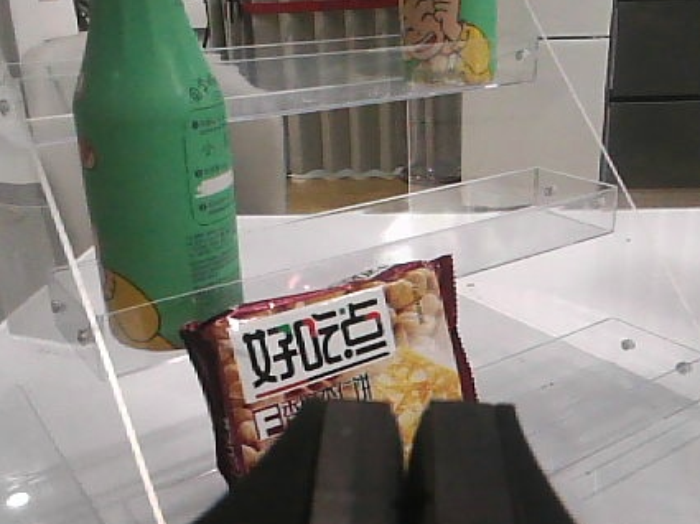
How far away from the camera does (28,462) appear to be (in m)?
0.491

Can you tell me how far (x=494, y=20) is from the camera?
0.536 meters

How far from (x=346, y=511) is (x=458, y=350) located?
0.330 meters

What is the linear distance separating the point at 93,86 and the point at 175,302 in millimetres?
99

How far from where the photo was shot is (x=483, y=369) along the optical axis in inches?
22.41

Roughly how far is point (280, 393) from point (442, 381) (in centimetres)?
8.9

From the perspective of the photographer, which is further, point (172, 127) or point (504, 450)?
point (172, 127)

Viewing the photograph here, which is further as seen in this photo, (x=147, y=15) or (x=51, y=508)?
(x=51, y=508)

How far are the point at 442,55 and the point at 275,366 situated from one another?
0.854ft

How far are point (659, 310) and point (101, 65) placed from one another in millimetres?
479

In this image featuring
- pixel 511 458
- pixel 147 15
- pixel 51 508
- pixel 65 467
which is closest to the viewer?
pixel 511 458

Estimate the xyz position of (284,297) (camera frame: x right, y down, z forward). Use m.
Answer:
(-0.030, 0.016, 0.371)

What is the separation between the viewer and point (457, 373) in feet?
1.339

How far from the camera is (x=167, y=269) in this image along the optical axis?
0.374 m

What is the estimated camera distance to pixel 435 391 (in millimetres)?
400

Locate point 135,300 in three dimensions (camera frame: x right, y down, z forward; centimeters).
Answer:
(-9.7, 1.8, 37.8)

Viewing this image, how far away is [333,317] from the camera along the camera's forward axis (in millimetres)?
372

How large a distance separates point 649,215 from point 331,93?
535 millimetres

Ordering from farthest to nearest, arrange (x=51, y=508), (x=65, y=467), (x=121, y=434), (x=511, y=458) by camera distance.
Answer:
(x=121, y=434), (x=65, y=467), (x=51, y=508), (x=511, y=458)

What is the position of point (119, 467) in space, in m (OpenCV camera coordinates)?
(-0.133, 0.119, 0.479)

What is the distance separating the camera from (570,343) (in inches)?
23.68

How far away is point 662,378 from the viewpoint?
0.539 metres
